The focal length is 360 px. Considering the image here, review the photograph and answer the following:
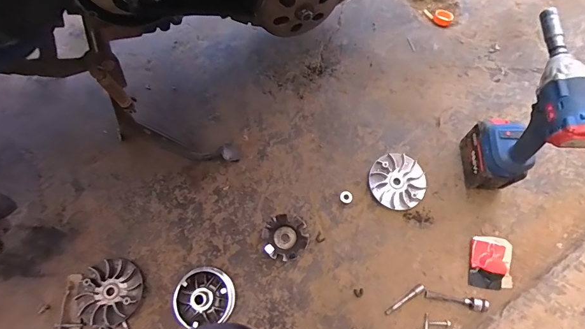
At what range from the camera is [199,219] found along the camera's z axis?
681mm

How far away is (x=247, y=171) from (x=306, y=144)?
5.17 inches

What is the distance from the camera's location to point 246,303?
636 mm

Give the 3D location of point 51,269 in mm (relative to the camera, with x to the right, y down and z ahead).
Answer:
(-438, 191, 652)

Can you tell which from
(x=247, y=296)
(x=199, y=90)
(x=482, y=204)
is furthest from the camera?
(x=199, y=90)

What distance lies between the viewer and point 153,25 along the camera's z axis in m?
0.551

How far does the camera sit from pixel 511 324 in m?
0.602

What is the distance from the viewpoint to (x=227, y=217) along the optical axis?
0.682 meters

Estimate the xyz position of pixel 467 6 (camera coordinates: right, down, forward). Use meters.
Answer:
(0.429, -0.388, 0.876)

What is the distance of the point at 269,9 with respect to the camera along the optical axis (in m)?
0.513

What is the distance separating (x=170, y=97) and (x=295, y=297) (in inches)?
19.41

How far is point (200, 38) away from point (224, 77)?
0.119 m

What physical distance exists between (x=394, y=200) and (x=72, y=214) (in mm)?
606

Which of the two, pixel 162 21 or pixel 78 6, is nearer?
pixel 78 6

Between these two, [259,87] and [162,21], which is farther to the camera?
[259,87]

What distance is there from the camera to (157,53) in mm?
789

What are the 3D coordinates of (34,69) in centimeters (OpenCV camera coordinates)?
(-34.9, -12.9, 48.1)

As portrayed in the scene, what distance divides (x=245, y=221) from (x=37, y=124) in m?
0.529

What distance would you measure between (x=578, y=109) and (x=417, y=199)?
29.7 cm

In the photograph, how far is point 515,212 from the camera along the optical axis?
69.9 cm

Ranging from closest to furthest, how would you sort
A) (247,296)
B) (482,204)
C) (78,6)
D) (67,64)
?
(78,6), (67,64), (247,296), (482,204)

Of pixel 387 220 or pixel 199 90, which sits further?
pixel 199 90

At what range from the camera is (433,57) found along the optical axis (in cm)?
81.5
